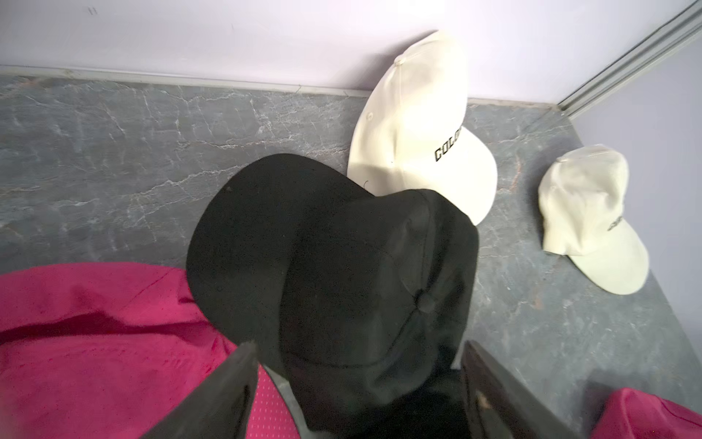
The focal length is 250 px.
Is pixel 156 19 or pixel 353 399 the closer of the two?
pixel 353 399

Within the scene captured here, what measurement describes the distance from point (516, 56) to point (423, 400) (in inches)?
18.47

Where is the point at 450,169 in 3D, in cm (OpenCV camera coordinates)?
(12.4, -5.5, 31.6)

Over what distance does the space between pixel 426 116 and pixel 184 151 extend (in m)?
0.244

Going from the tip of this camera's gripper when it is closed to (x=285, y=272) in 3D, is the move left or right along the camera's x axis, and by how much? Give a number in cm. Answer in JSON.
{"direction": "left", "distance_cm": 5.6}

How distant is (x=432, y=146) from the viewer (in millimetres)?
281

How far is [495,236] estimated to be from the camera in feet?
1.103

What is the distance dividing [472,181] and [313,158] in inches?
8.30

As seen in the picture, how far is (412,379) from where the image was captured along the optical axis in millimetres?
160

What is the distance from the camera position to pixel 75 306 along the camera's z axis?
151 mm

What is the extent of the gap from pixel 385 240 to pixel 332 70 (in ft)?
0.837

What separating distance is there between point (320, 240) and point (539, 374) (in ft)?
0.988

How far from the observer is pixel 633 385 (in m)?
0.329

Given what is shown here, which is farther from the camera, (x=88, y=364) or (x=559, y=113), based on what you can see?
(x=559, y=113)

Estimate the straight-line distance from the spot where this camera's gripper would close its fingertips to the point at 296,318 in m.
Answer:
0.094

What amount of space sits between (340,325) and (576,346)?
1.156 ft

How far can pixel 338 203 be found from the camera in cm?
24.3

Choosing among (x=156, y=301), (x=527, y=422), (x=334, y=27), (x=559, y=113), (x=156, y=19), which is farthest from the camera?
(x=559, y=113)

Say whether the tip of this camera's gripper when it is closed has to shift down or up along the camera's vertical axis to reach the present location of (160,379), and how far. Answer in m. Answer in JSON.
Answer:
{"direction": "down", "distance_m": 0.042}

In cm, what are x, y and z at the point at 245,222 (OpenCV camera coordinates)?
(-8.8, 0.5, 20.1)

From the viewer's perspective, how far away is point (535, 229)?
366mm

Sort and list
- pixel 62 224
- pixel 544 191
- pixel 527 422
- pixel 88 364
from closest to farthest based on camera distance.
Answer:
pixel 527 422, pixel 88 364, pixel 62 224, pixel 544 191

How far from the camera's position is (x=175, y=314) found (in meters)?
0.177

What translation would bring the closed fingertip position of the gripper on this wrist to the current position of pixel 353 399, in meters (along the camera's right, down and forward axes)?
(0.000, 0.053, 0.053)

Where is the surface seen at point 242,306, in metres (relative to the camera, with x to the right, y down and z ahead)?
(-0.085, 0.065, 0.189)

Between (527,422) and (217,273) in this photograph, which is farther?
(217,273)

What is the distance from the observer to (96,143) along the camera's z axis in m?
0.218
